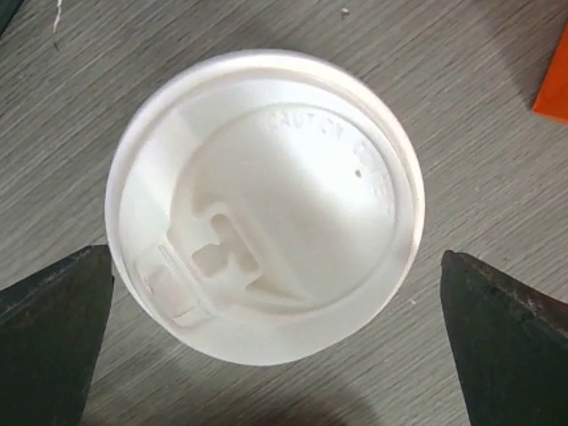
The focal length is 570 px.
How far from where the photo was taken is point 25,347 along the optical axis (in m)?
0.101

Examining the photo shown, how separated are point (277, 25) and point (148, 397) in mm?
183

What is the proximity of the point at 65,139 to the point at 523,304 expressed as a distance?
19.7 centimetres

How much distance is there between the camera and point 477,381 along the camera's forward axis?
0.404ft

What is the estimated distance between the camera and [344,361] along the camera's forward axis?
0.923 feet

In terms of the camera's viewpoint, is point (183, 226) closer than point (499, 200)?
Yes

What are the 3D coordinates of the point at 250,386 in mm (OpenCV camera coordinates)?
(-16, 85, 282)

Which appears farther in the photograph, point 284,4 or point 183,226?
point 284,4

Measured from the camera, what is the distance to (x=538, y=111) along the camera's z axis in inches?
9.62

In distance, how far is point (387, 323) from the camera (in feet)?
0.908

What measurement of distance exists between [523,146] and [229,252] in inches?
6.54

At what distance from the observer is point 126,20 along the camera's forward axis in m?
0.226

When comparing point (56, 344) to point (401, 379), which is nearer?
point (56, 344)

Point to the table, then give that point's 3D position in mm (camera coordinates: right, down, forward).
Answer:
[518,214], at (109, 1, 265)

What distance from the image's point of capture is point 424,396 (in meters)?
0.291

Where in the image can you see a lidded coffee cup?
[264,208]

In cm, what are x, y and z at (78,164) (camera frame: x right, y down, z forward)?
(-8.7, -2.1, 24.2)

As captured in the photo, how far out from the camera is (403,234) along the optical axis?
0.151 metres

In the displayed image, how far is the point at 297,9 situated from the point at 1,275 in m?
0.173
